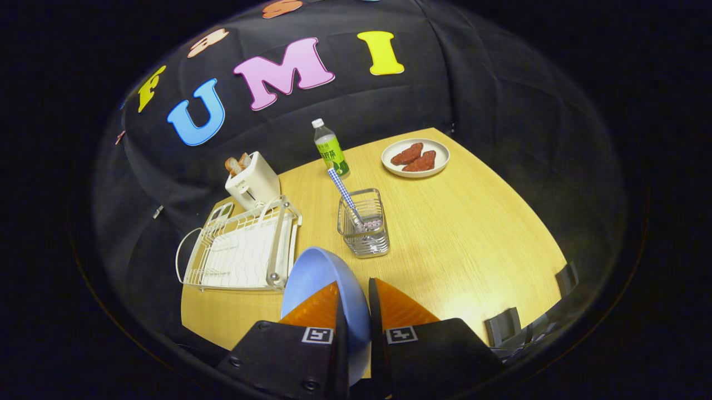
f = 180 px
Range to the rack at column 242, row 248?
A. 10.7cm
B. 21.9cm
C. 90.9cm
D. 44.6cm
D

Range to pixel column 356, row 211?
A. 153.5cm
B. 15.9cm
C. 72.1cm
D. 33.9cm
D

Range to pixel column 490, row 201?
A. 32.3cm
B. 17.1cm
A

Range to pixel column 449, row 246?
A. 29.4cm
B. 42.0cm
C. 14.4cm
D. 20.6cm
A

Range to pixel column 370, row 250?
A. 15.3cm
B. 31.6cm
B

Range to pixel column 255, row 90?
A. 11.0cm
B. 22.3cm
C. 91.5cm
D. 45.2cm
D

